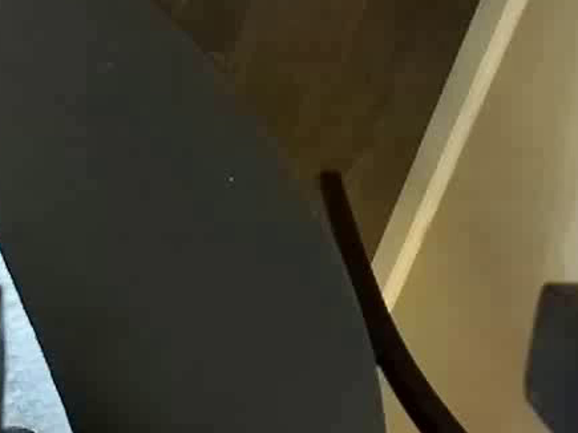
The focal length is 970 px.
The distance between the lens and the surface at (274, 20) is 48.6 in.
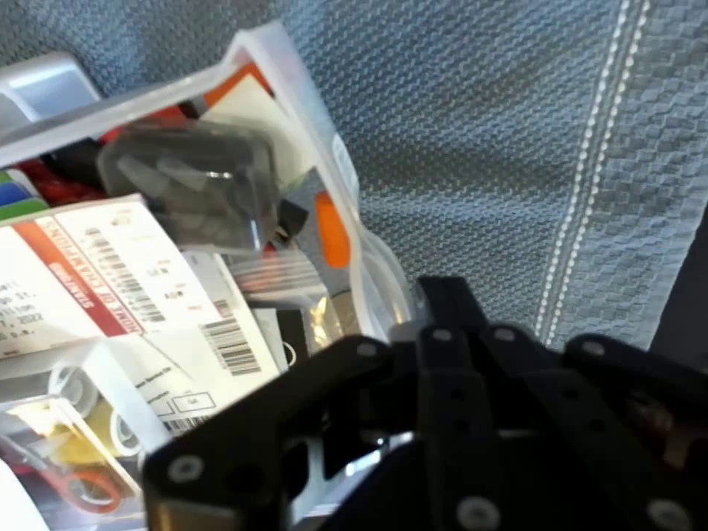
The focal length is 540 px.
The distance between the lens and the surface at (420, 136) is 10.6 in.
